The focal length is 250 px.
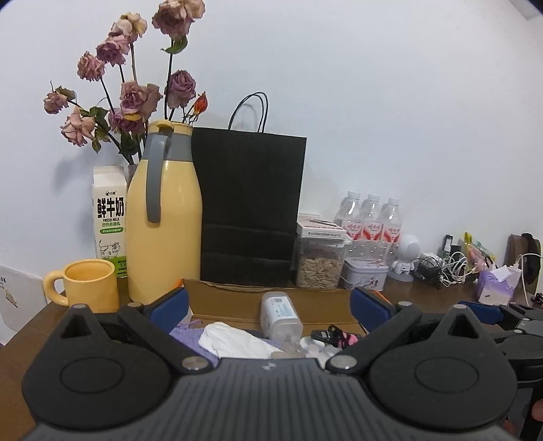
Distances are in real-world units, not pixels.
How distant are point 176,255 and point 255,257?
0.195 meters

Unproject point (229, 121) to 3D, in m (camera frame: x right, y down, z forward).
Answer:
(-0.097, -0.254, 0.571)

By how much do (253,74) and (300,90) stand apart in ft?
0.415

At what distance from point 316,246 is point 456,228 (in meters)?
0.585

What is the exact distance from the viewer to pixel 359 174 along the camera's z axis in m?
0.642

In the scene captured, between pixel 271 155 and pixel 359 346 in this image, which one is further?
pixel 271 155

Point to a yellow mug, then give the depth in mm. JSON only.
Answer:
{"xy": [90, 285], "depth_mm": 293}

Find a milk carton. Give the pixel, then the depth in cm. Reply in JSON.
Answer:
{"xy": [109, 217], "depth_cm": 42.9}

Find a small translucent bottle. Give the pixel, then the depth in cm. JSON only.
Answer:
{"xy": [280, 314], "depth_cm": 32.0}

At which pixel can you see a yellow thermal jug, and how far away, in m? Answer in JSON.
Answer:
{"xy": [166, 217], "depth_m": 0.359}

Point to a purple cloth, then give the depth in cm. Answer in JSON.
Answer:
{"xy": [185, 334], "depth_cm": 24.9}

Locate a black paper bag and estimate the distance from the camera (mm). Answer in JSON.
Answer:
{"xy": [251, 210], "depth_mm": 520}

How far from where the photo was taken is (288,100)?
1.907ft

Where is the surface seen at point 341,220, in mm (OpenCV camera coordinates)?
(182, -17, 633)

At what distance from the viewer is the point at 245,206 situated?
519 mm

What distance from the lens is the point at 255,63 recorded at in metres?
0.550

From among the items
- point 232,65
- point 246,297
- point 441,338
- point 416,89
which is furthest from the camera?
point 416,89

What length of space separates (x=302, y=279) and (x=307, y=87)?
18.80 inches

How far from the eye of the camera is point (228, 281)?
53.9 centimetres

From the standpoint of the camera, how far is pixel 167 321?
11.1cm

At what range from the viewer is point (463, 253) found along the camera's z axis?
69.1cm

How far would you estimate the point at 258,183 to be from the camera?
511 mm

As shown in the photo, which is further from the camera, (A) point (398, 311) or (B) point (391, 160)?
(B) point (391, 160)
